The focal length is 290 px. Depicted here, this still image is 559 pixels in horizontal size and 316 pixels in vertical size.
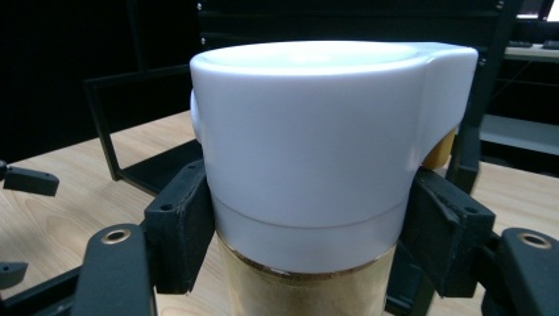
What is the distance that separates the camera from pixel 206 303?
24.2cm

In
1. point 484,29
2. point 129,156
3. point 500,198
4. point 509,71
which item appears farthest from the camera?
point 509,71

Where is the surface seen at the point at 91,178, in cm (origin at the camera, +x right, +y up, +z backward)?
(-27.5, -2.8, -41.8)

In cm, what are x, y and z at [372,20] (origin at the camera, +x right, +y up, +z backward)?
(8.1, 12.1, -24.7)

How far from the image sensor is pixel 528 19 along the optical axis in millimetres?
1385

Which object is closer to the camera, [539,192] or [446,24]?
[446,24]

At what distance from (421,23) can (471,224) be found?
0.217 m

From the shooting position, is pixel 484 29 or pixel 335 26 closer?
pixel 484 29

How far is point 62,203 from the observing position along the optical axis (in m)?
0.363

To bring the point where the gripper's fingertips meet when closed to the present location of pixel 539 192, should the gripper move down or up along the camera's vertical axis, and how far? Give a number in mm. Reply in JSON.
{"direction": "down", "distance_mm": 40}

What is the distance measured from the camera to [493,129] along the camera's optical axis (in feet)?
4.696

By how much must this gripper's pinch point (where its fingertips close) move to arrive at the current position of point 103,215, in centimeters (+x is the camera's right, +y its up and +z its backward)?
(-22.2, -6.0, -23.2)

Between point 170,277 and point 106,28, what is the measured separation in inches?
48.58

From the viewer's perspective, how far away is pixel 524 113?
141.9 centimetres

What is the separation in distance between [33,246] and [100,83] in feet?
0.605

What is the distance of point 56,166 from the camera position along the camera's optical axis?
1.457 ft

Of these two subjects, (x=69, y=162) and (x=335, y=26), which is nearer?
(x=335, y=26)

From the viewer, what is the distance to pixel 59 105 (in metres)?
0.985

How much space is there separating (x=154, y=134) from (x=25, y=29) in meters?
0.704

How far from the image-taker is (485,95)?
169 mm

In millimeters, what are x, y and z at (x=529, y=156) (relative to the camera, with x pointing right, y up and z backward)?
(1256, 16, -1424)

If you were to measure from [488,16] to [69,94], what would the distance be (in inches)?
46.98

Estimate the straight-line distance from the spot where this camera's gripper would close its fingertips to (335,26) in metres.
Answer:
0.208

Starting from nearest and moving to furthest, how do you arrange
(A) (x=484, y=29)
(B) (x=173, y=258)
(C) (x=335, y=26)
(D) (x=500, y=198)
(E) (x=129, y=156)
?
(B) (x=173, y=258) < (A) (x=484, y=29) < (C) (x=335, y=26) < (D) (x=500, y=198) < (E) (x=129, y=156)

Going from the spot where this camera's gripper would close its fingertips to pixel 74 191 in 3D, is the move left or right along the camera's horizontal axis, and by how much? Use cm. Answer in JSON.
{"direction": "left", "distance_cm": 28.8}

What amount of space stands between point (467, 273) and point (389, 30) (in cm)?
22.7

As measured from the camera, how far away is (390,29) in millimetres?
241
